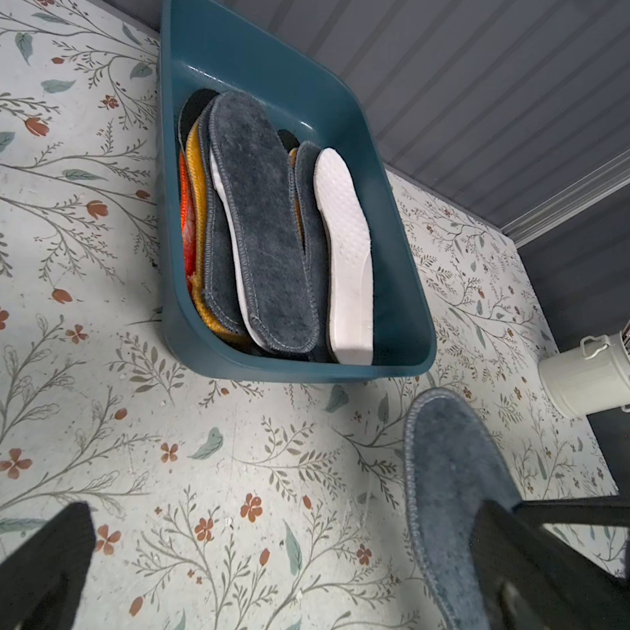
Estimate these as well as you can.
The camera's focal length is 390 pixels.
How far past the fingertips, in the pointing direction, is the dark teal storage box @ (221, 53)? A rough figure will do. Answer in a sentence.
The remaining forward travel before the fingers are even with the dark teal storage box @ (221, 53) is 42 centimeters.
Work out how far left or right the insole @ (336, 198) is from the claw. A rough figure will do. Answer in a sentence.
The horizontal offset in the image from the tool tip to the insole @ (336, 198) is 6 centimeters right.
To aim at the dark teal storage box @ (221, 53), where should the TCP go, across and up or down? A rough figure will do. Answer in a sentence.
Lining the jaws up with the dark teal storage box @ (221, 53) requires a translation of 6 centimeters left and 12 centimeters up.
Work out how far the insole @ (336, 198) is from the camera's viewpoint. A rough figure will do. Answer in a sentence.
The insole @ (336, 198) appears at a camera distance of 38 centimeters.
